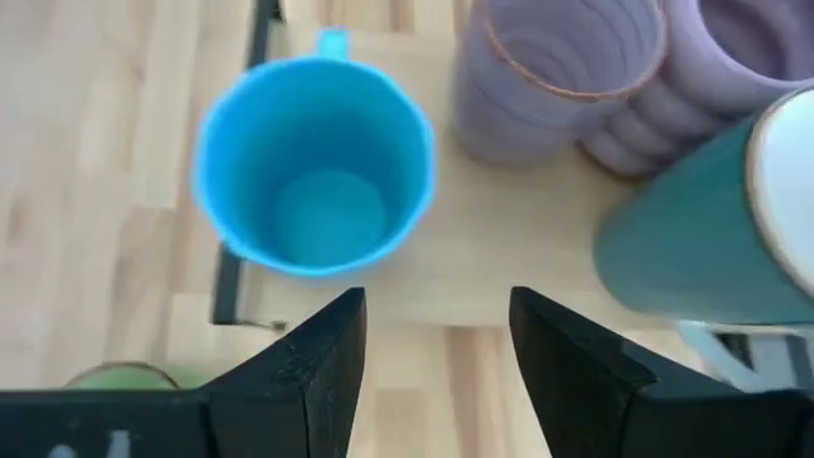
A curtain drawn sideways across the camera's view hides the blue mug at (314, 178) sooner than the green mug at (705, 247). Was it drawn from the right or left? left
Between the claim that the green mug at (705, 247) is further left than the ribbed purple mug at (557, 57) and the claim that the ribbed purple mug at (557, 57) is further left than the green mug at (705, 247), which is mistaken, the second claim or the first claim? the first claim
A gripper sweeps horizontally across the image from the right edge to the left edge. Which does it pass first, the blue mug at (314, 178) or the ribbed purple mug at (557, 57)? the ribbed purple mug
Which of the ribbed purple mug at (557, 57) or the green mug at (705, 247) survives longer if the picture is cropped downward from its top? the green mug
